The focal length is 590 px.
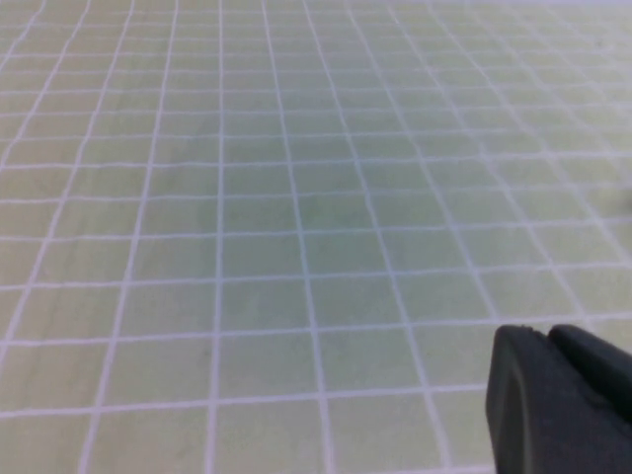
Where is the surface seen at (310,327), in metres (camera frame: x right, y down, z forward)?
(-0.001, 0.042, 0.306)

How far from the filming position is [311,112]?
1.596 ft

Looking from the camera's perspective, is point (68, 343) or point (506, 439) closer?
point (506, 439)

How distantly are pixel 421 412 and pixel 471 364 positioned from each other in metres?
0.041

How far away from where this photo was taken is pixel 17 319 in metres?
0.298

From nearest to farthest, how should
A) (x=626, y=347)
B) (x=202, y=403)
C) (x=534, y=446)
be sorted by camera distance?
(x=534, y=446) → (x=202, y=403) → (x=626, y=347)

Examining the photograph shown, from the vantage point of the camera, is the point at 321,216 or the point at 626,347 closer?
the point at 626,347

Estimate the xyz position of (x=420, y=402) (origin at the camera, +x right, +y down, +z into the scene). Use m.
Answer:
(0.049, 0.072, 0.274)

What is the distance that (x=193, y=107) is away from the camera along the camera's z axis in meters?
0.481

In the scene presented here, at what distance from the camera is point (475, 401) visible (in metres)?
0.277

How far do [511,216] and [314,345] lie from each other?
17.3cm

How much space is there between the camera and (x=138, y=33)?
0.589 m

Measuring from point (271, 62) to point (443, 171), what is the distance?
0.716 feet

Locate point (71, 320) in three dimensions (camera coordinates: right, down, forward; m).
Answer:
(-0.120, 0.038, 0.300)

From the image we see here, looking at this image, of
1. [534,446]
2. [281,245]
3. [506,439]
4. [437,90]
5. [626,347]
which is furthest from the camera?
[437,90]

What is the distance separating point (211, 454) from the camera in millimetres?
247

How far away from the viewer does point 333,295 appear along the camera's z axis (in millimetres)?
325

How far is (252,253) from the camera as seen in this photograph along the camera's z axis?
0.348m

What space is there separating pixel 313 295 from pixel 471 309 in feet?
0.281

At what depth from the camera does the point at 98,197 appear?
378 millimetres

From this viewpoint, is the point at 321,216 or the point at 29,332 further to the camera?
the point at 321,216

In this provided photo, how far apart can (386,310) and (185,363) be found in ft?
0.354

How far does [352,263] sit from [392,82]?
0.253m
